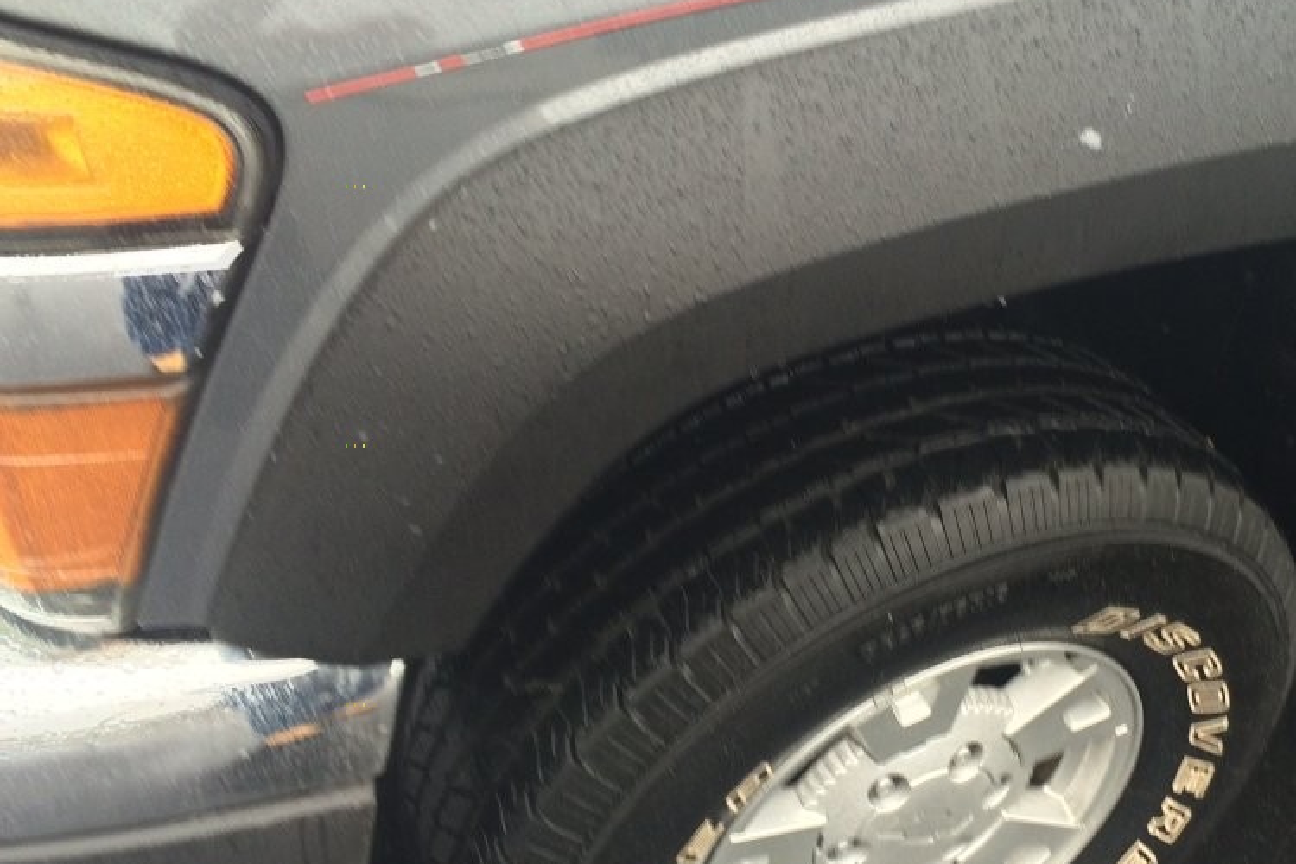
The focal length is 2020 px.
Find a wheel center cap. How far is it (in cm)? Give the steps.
Pixel: (932, 814)
Endpoints: (866, 840), (992, 787)
Apparent span = sqrt((992 - 866)^2 + (840 - 787)^2) = 137 px
Actual span ≈ 12.2 cm
Distance from the camera = focal length * actual span / apparent span = 2020 * 12.2 / 137 = 179.9 cm
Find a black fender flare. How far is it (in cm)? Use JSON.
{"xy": [901, 235], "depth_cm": 135.9}
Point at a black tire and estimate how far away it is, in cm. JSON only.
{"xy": [794, 640], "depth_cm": 151.1}
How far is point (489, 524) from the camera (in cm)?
137.5
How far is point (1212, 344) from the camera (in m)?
1.92
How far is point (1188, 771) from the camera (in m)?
1.86
